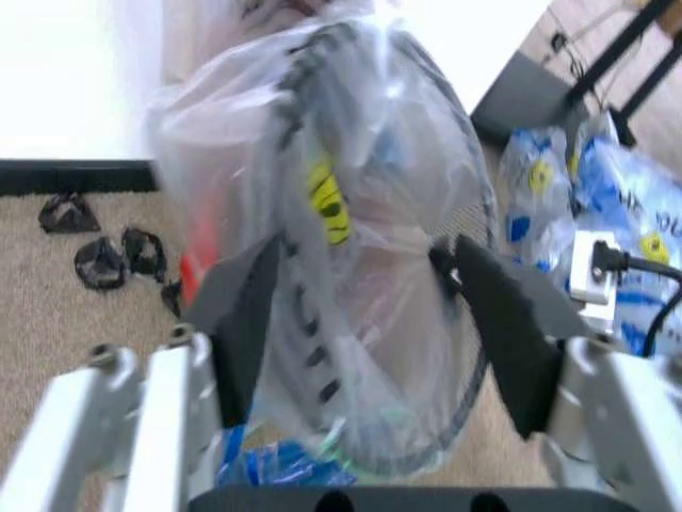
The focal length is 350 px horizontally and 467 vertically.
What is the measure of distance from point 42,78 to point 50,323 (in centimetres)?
22.3

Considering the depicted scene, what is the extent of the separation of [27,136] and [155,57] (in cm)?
17.2

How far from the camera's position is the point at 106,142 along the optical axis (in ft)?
1.48

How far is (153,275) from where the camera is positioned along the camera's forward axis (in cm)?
51.1

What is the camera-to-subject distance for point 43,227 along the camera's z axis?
46.9cm

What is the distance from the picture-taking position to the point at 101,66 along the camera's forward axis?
15.15 inches

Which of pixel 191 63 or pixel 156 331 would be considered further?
pixel 156 331

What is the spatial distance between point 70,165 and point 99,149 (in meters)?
0.04

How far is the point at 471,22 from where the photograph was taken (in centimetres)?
52.1

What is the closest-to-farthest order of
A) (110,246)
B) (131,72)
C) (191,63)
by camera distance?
1. (191,63)
2. (131,72)
3. (110,246)

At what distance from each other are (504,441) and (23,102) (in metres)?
0.84

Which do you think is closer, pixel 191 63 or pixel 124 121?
pixel 191 63

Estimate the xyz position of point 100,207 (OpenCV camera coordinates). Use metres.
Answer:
(-0.355, -0.058, 0.510)

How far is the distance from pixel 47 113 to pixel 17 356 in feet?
0.72

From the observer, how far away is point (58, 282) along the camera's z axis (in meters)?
0.46

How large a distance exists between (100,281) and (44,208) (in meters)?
0.11

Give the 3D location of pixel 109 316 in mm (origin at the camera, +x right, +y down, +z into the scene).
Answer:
(-314, 58, 468)

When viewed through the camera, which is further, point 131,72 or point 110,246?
point 110,246

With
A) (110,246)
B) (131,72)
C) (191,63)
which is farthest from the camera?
(110,246)

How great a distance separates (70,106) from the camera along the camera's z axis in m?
0.40

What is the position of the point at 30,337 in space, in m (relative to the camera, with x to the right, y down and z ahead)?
(-0.382, 0.072, 0.423)

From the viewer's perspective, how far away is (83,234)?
489mm

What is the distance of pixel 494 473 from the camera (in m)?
0.65
